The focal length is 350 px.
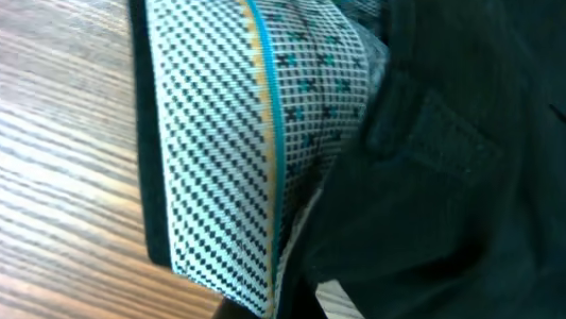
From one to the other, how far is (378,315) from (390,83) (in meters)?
0.137

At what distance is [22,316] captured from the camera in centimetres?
17.6

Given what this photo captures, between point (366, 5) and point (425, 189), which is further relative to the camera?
point (425, 189)

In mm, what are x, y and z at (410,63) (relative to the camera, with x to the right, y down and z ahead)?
(59, -44, 161)

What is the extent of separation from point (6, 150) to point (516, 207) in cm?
25.9

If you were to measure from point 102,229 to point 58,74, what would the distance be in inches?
2.92

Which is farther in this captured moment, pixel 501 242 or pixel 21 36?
pixel 501 242

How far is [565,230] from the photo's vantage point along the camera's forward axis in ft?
0.664

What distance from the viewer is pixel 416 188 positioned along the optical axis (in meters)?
0.182

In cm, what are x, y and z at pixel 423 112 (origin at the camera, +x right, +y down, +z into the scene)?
(6.9, -2.3, 17.0)

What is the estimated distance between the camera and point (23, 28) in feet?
0.442

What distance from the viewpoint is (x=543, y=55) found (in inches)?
6.62

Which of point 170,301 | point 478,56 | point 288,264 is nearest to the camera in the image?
point 288,264

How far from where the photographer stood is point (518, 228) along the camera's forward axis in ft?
0.652

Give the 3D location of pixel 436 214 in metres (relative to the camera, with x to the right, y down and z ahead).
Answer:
(0.083, 0.030, 0.188)

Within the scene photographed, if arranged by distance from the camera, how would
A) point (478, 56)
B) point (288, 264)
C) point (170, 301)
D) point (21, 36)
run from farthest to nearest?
point (170, 301) → point (478, 56) → point (21, 36) → point (288, 264)

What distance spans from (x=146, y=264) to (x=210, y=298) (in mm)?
40

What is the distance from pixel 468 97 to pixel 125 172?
16.9 cm

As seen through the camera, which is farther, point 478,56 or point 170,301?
point 170,301

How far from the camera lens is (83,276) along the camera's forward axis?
17.3 cm

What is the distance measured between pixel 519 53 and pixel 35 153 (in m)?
0.229

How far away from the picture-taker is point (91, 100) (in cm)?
14.7

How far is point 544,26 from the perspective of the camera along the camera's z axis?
0.163 meters
